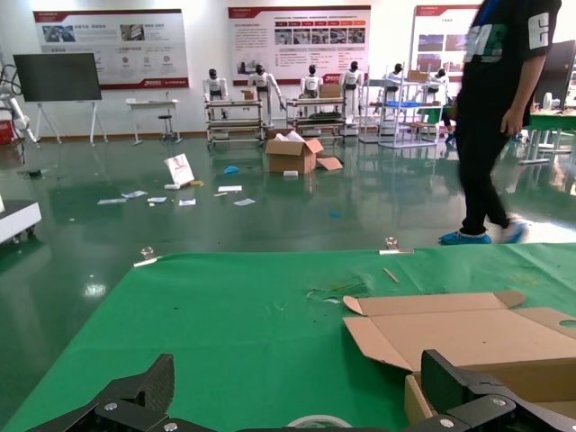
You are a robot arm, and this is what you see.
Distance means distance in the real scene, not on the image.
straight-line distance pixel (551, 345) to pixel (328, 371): 1.0 feet
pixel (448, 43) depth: 17.8 feet
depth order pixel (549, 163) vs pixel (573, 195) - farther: pixel (549, 163)
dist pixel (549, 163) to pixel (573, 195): 4.1 feet
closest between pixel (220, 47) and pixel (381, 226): pixel (381, 226)
